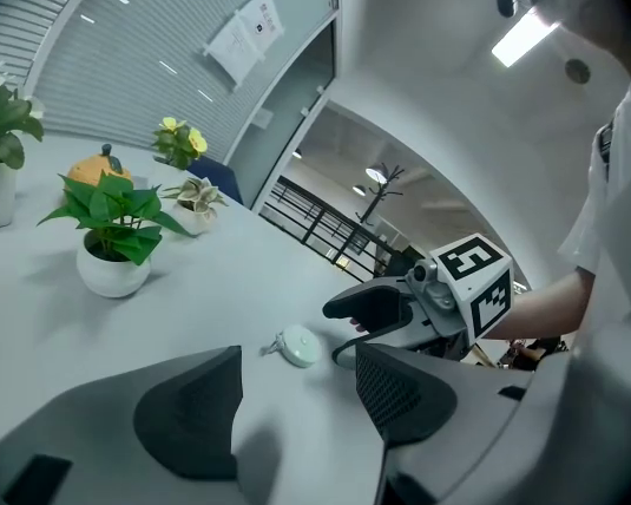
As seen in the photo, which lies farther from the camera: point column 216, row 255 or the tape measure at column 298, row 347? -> Point column 216, row 255 lies farther out.
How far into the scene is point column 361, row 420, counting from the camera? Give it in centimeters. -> Around 13.7 cm.
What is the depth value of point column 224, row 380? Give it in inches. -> 2.5 in.
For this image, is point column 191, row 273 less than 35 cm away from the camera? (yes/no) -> Yes.
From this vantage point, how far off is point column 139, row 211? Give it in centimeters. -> 9.9 cm.
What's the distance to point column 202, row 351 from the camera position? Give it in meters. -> About 0.115 m from the camera.
